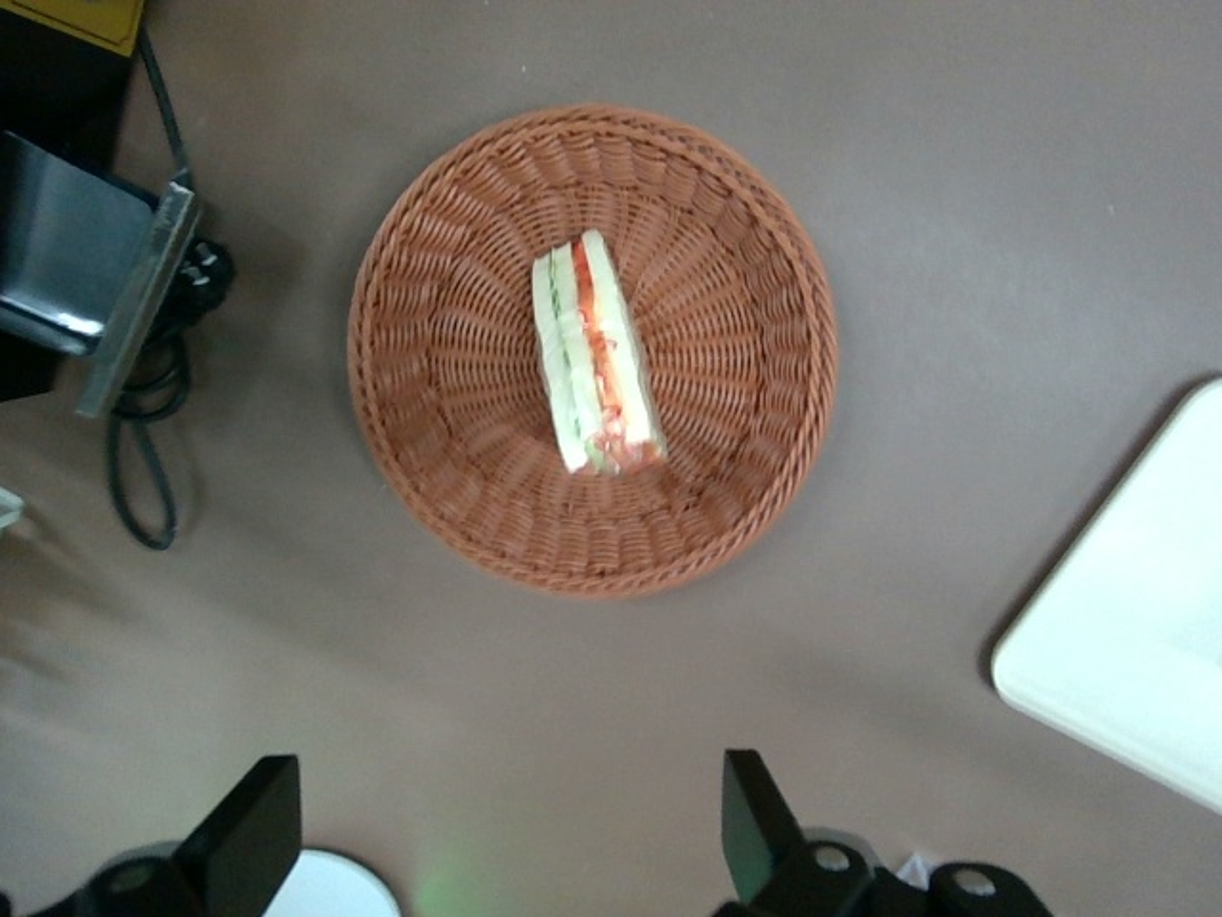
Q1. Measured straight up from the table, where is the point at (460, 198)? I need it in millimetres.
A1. 42

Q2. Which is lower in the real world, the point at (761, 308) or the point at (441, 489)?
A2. point at (761, 308)

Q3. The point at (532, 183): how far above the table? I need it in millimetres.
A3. 25

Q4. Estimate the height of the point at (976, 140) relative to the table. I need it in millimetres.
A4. 0

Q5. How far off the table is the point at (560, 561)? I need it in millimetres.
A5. 44

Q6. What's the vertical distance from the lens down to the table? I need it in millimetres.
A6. 498

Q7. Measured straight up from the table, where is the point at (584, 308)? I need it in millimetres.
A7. 78

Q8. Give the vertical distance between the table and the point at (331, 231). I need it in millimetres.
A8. 0

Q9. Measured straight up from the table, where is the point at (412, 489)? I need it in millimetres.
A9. 55

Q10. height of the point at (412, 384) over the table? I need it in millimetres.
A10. 27

